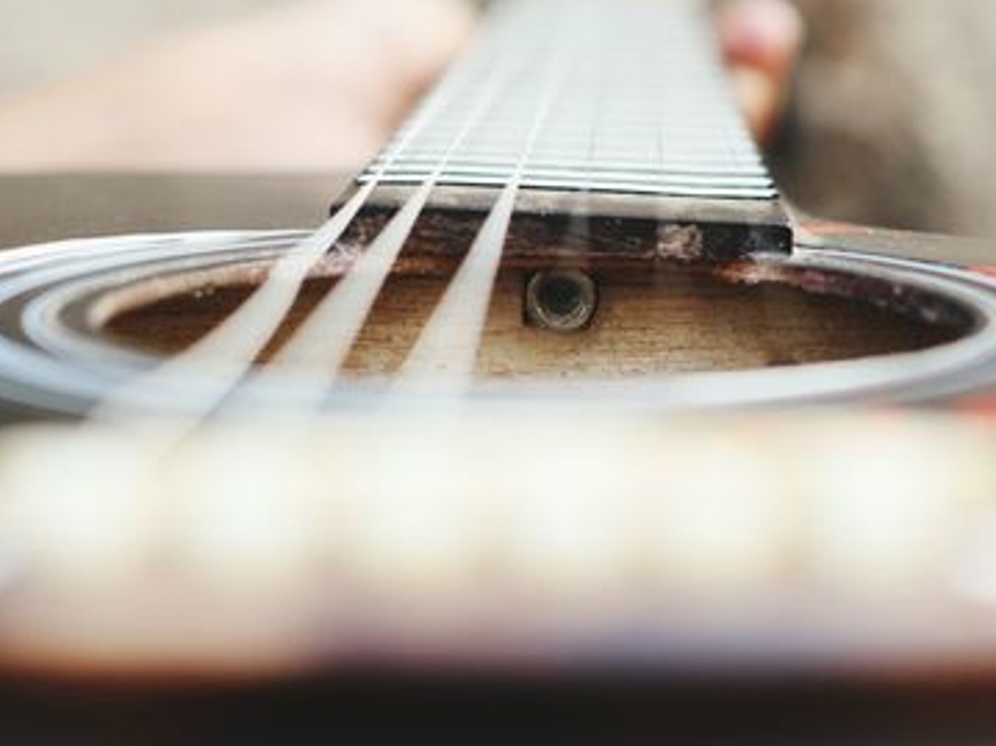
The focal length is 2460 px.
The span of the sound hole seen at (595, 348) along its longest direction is 10 centimeters.
